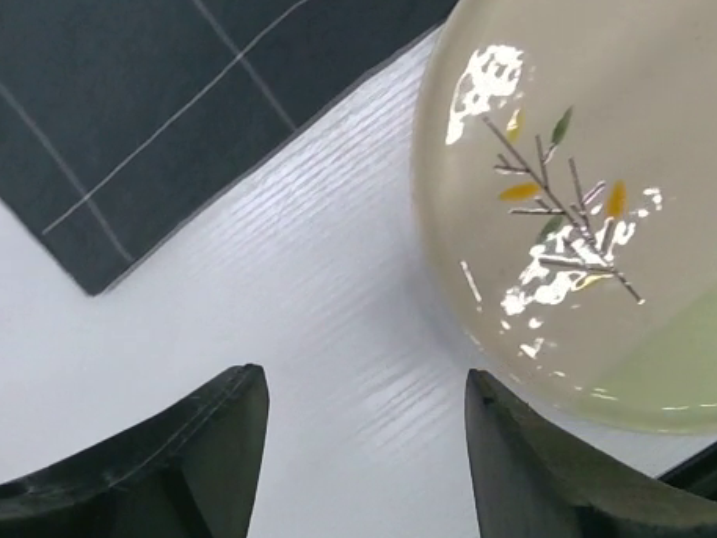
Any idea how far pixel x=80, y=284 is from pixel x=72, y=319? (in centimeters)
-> 1.9 centimeters
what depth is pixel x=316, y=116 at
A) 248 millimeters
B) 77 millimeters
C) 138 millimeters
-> A) 248 millimeters
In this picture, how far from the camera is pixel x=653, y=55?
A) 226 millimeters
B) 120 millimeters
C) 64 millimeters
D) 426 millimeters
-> A) 226 millimeters
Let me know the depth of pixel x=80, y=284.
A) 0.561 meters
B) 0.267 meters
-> B) 0.267 meters
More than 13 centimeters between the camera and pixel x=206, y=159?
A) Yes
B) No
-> A) Yes
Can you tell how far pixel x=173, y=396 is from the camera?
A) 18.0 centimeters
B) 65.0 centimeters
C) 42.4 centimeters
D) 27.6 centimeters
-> D) 27.6 centimeters
